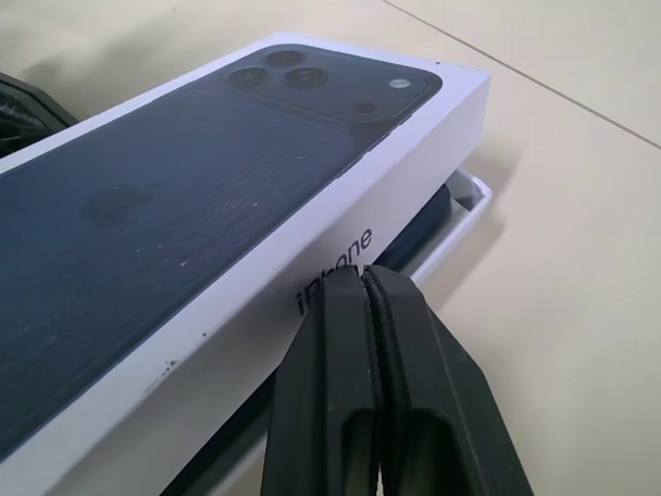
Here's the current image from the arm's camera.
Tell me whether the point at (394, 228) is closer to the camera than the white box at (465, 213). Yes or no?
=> Yes.
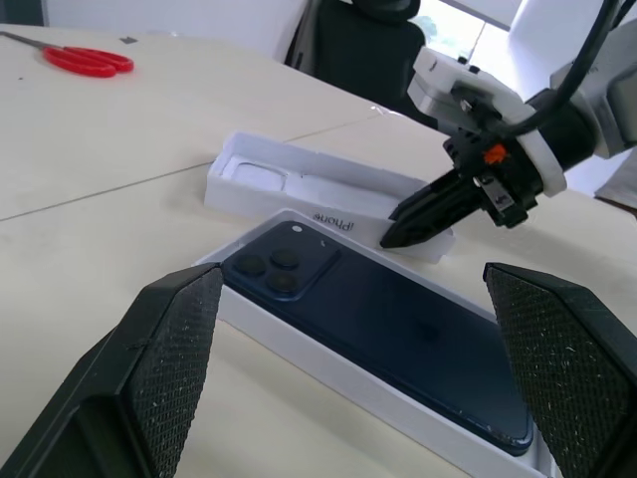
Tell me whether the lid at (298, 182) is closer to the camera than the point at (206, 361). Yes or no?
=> No.
